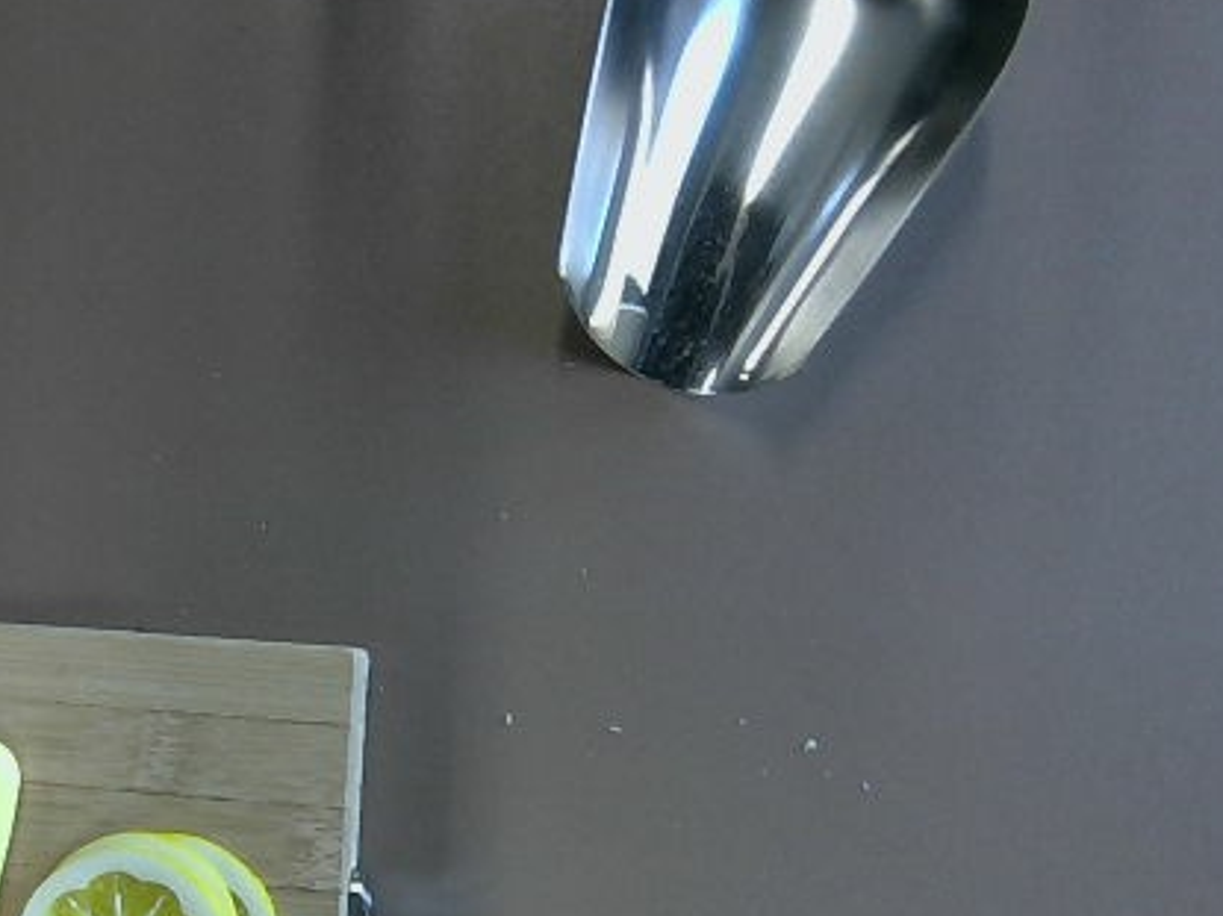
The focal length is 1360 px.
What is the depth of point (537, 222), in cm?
37.2
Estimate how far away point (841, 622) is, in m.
0.363
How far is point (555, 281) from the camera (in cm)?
37.1
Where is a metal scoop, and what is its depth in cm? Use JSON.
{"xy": [788, 86], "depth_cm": 34.0}
